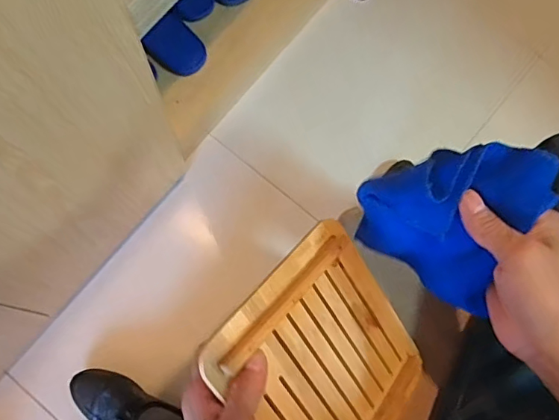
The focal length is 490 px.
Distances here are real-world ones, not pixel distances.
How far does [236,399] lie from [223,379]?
0.67 inches

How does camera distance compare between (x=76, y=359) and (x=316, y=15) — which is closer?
(x=76, y=359)

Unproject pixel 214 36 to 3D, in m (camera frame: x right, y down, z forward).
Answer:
(-0.133, -0.346, 1.035)

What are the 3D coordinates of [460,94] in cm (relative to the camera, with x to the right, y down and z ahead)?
(40.1, -25.2, 113.8)

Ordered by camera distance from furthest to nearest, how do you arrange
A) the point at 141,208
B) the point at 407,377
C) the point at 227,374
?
the point at 141,208, the point at 407,377, the point at 227,374

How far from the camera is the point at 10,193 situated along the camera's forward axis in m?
0.568

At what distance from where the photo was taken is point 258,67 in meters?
1.104

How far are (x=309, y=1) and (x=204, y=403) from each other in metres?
1.005

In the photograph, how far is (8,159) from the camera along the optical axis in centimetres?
52.0

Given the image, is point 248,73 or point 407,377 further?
point 248,73

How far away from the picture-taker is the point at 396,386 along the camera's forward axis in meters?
0.453

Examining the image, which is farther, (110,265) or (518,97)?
(518,97)

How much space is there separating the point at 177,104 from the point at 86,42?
0.468 meters

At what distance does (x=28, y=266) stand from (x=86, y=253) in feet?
0.454

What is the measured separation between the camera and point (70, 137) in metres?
0.591

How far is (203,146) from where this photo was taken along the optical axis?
3.372 feet

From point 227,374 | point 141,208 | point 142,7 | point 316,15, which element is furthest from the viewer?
point 316,15

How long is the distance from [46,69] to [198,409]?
1.158 ft

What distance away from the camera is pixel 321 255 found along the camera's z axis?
1.367ft

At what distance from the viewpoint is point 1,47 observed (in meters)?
0.424

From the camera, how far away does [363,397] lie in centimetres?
42.2

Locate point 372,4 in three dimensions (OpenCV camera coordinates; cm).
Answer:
(20.9, -46.3, 118.1)

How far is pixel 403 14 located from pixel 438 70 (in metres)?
0.152
